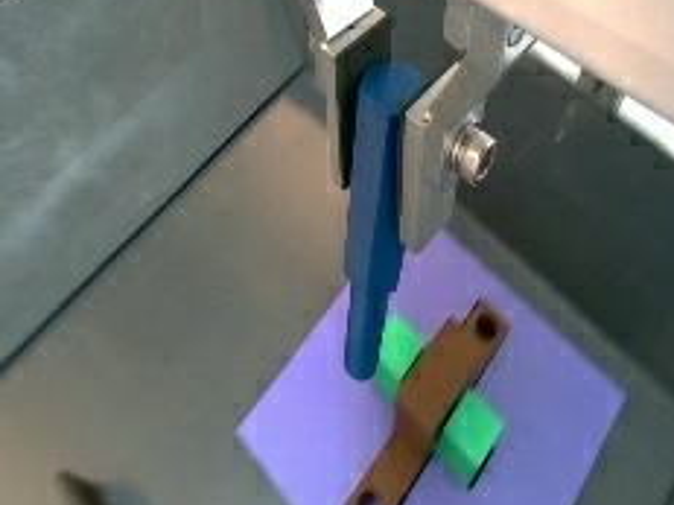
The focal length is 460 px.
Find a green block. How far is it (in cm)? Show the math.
Pixel: (474, 430)
Edge pixels: (450, 469), (488, 403)
Apparent size = sqrt((488 - 450)**2 + (469 - 403)**2) = 76 px
Physical size ~ 5.3 cm
Depth = focal length * physical size / apparent size = 460 * 5.3 / 76 = 32.1 cm
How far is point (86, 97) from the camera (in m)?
0.481
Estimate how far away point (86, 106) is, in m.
0.481
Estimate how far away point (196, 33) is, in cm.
53.1
